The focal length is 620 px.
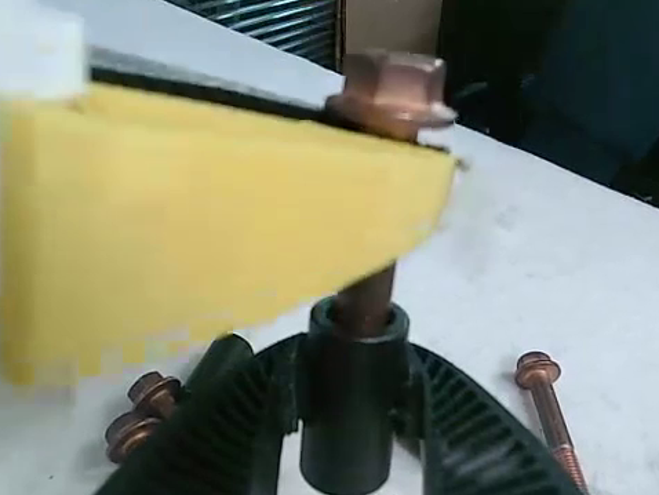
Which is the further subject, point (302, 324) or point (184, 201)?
point (302, 324)

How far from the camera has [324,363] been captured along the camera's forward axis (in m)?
0.12

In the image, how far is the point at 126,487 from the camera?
0.09 m

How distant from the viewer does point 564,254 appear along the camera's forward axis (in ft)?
1.15

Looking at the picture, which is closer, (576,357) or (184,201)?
(184,201)

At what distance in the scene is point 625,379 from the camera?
27.5 cm

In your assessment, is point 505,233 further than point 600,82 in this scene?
No

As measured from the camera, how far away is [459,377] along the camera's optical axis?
11.4 cm

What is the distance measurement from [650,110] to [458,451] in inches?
16.30

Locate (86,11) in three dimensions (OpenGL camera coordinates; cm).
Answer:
(-20.1, 19.6, -53.9)

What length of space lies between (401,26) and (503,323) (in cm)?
112.4

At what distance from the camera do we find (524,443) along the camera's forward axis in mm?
94

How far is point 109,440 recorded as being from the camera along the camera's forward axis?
0.707 feet

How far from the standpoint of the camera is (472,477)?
0.285ft

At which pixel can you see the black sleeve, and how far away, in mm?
(349,404), 120 mm

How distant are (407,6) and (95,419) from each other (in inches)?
48.01

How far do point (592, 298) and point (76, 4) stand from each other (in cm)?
48.1

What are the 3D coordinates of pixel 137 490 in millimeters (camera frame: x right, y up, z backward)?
(-26, -33, -86)
